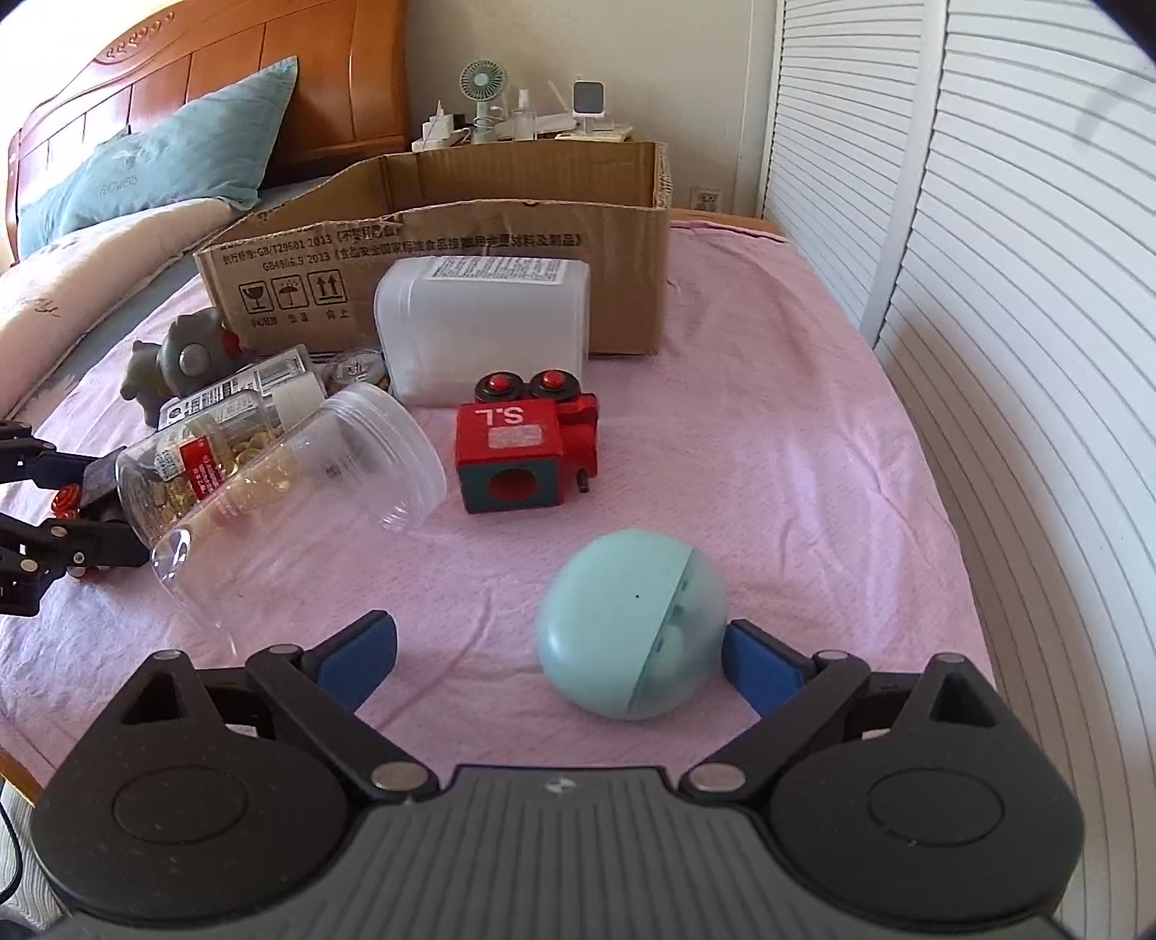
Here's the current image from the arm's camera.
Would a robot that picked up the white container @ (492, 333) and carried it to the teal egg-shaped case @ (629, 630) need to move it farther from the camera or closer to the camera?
closer
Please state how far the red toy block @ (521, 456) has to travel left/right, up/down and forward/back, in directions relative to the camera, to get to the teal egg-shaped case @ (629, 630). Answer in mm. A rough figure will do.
31 right; 48 down; 38 back
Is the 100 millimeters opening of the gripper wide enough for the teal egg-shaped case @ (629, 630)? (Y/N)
Y
